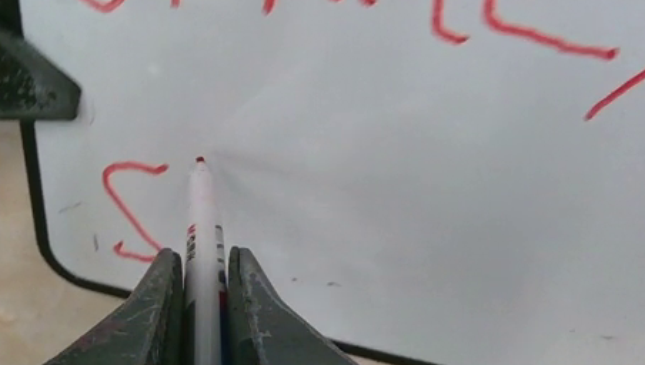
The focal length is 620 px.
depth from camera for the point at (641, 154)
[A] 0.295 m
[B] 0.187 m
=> [B] 0.187 m
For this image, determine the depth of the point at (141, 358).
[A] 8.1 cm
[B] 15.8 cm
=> [A] 8.1 cm
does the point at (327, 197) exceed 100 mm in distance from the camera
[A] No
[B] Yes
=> [B] Yes
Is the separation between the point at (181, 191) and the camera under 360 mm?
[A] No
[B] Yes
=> [B] Yes
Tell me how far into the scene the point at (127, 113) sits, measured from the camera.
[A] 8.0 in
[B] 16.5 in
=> [A] 8.0 in
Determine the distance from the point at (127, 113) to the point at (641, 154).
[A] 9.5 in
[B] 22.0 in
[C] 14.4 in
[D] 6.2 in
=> [D] 6.2 in
